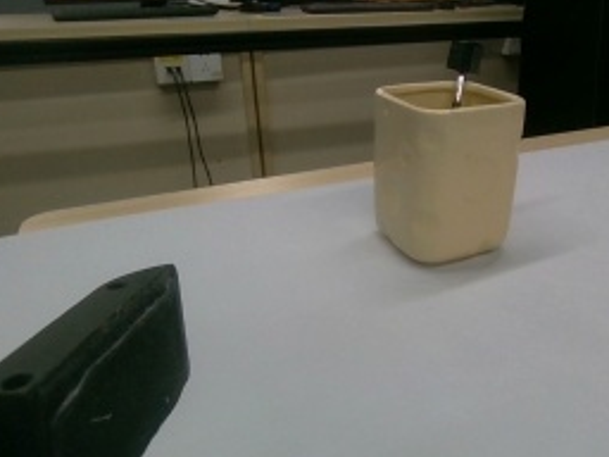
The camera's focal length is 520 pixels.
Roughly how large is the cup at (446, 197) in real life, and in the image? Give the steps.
True size ≈ 13.6 cm
Edge pixels: (444, 263), (451, 82)
Size in pixels = √((451 − 444)² + (263 − 82)²) = 181 px
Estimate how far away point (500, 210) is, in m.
0.358
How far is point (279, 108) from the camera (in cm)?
156.8
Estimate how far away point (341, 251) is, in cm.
38.1
